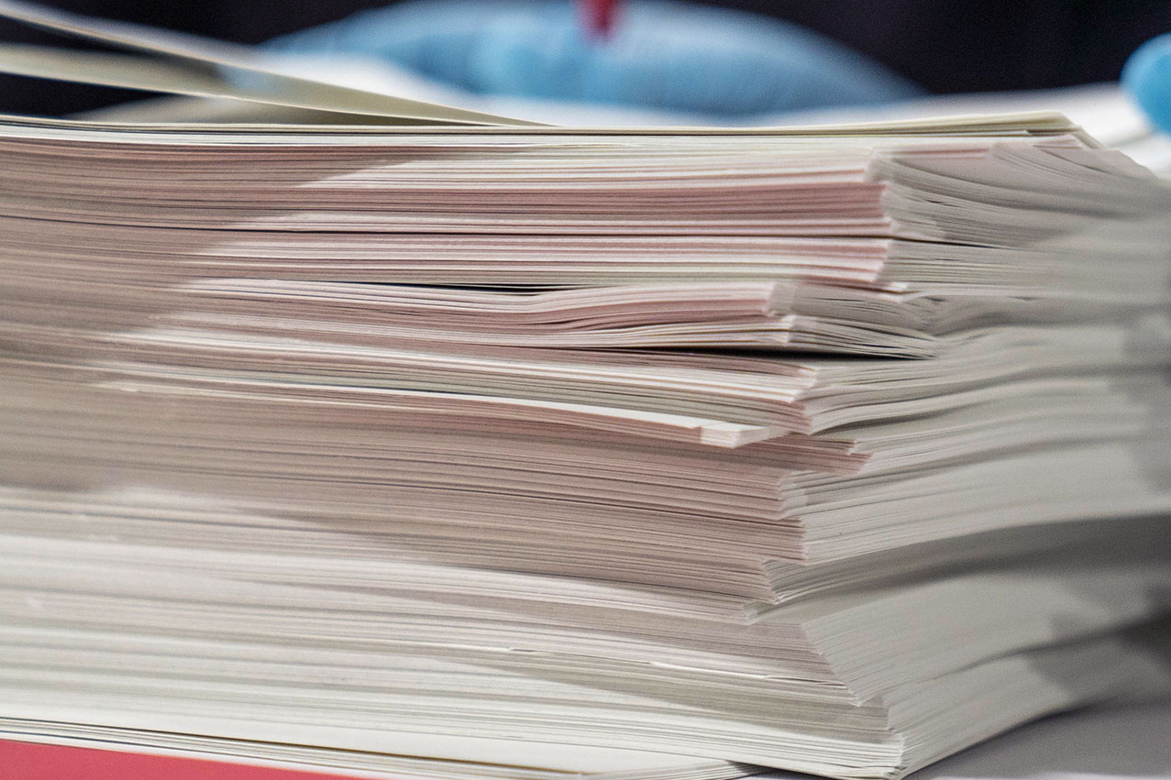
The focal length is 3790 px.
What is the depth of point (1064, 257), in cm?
82.1
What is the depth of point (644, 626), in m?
0.79
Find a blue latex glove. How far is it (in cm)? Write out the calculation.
Position in the image: (613, 66)
Edge pixels: (272, 44), (916, 93)
Size in the image = √((916 - 272)² + (93 - 44)²) = 646 px
True size ≈ 19.2 cm
Distance from the camera = focal length · true size / size in the image = 3790 · 19.2 / 646 = 112.6 cm
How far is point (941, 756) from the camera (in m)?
0.81
